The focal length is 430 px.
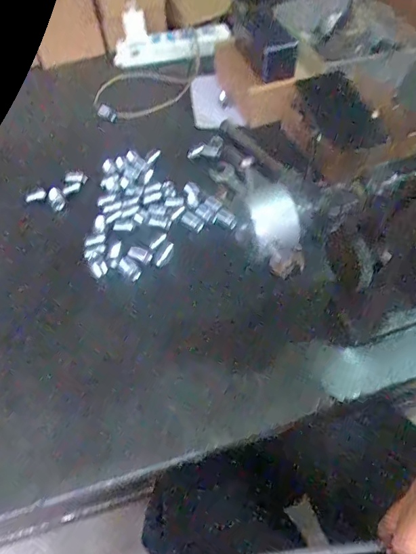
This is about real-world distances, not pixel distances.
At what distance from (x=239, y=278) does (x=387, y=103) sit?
32.2 cm

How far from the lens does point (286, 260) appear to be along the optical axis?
1.497 feet

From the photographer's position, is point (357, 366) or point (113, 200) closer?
point (357, 366)

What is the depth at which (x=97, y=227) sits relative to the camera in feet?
1.72

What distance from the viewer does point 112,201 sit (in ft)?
1.81

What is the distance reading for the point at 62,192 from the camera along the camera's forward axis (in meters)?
0.59

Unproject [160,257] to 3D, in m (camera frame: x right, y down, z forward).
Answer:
(-0.054, -0.022, 0.496)

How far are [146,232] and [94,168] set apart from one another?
0.16 meters

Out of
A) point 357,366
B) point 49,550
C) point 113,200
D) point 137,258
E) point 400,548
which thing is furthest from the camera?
point 49,550

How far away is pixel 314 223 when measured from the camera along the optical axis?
43.2 centimetres

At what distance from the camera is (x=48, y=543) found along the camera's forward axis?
0.81 meters

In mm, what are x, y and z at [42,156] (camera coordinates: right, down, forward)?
(-239, -175, 628)

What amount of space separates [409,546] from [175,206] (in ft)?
1.34

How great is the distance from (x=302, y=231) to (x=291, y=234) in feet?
0.04

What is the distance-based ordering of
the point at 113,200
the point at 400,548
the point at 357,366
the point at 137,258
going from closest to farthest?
1. the point at 400,548
2. the point at 357,366
3. the point at 137,258
4. the point at 113,200

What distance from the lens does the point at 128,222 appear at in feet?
1.74

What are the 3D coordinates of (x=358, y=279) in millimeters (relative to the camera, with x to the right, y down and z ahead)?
(146, 2, 424)

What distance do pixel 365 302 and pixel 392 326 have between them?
35 millimetres

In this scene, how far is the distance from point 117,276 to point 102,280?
2.0cm

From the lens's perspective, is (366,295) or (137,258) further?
(137,258)

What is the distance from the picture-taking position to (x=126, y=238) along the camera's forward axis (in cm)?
51.3

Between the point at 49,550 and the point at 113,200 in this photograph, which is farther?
the point at 49,550

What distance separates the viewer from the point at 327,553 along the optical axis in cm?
29.1
